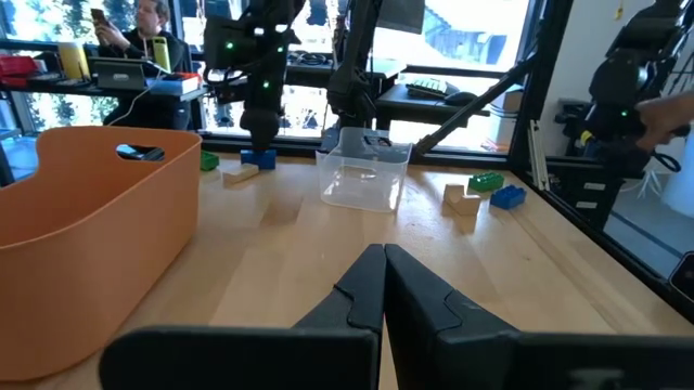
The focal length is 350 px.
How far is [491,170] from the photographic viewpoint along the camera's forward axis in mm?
812

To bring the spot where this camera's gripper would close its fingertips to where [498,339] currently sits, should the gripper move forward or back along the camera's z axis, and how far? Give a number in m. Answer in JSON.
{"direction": "back", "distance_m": 0.072}

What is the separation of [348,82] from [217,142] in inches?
13.54

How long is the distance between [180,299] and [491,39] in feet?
12.601

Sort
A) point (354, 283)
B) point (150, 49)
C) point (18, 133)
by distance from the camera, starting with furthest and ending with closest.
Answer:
point (18, 133) → point (150, 49) → point (354, 283)

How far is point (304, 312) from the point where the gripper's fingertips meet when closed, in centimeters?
26.2

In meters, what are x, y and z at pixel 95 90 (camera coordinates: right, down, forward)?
(-1.437, -0.611, 1.960)

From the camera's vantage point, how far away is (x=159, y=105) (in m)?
2.089

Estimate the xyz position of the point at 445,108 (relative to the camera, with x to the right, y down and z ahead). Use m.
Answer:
(0.311, -0.294, 1.148)

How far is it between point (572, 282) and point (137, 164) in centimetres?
56.7

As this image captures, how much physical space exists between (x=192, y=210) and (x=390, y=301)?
39.4cm

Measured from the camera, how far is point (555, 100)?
331.3 cm

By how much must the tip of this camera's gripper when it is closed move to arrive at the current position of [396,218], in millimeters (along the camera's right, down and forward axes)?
(62, 12, 443)

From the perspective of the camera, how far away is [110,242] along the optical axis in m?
0.261

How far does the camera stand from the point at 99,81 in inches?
78.37

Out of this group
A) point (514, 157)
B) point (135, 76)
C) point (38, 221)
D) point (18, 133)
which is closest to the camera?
point (38, 221)

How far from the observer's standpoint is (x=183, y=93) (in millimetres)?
2046

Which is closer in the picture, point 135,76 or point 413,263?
point 413,263

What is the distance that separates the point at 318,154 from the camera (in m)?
0.542

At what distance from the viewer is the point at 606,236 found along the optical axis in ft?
1.705

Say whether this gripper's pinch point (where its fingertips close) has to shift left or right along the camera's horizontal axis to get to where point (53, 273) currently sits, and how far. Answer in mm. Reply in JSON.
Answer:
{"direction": "left", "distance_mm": 202}

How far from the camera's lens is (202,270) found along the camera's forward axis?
15.67 inches

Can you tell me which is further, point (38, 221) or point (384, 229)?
point (384, 229)

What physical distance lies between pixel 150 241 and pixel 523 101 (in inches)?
29.72

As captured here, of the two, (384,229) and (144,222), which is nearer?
(144,222)

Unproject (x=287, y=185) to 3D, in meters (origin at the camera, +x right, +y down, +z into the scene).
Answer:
(-0.115, -0.023, 0.649)

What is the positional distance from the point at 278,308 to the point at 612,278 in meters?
0.408
